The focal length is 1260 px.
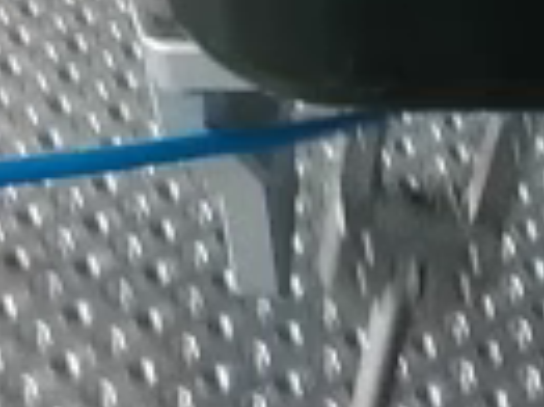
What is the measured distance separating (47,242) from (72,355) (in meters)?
0.05

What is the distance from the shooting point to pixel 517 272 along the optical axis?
0.40 m

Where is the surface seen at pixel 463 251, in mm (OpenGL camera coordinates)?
(34, -9, -222)

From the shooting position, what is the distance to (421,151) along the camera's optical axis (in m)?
0.45

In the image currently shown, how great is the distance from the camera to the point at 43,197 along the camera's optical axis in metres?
0.41

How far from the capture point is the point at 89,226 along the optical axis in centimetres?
39.9

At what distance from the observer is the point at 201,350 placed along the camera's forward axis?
36.0 centimetres

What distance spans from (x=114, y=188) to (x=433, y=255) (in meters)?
0.21

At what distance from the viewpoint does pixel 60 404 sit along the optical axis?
0.34 m

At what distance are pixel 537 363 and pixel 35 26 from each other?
0.23 metres

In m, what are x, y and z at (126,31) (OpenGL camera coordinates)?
(-0.055, 0.066, -0.489)

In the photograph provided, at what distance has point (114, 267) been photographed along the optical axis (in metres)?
0.38

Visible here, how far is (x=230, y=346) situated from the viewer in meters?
0.36

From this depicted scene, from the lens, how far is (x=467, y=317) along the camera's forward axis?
1.258 ft

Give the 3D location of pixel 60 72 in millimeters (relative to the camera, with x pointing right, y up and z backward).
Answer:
(-75, 47, -461)

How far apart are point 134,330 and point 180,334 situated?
0.042 ft
